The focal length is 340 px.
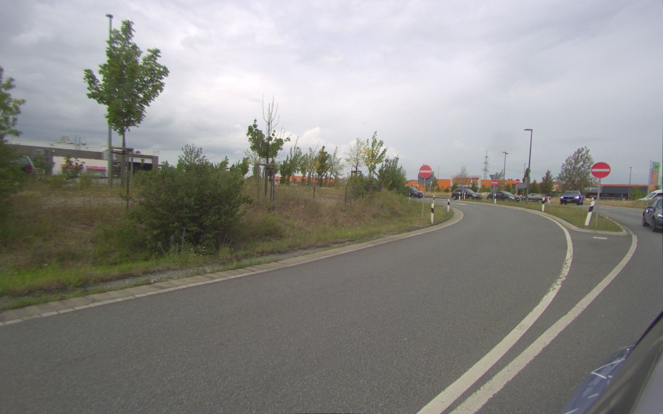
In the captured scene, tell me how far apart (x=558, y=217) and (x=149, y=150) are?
175 ft

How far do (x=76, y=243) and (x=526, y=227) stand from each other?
16.4 metres

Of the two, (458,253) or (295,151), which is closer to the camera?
(458,253)

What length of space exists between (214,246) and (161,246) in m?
1.45

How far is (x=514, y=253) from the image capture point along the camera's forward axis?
9.31m

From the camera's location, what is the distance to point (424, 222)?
58.5 ft

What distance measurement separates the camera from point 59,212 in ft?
31.3

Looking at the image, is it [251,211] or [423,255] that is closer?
[423,255]

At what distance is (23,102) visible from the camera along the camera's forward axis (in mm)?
9827

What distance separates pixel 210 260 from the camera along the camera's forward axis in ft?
27.9

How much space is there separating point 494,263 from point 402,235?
17.7ft

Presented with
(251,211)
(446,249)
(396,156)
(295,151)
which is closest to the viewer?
(446,249)

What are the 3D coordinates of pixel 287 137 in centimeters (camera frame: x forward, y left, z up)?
(1600, 184, 294)

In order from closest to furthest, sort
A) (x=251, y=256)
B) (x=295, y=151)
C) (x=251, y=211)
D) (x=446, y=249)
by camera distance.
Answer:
(x=251, y=256), (x=446, y=249), (x=251, y=211), (x=295, y=151)

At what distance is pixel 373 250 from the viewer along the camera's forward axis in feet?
31.8

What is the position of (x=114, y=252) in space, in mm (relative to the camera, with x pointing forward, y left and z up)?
(8654, 5360, -1205)

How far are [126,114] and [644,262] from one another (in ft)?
55.8

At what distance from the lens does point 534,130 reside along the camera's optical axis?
3259 centimetres

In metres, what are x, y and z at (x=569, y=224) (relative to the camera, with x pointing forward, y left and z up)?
(16.12, -11.39, -0.99)

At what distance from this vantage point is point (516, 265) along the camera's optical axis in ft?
25.0

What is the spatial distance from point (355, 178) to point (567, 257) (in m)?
15.0

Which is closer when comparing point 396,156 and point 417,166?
point 417,166

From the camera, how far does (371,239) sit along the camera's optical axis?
40.1ft
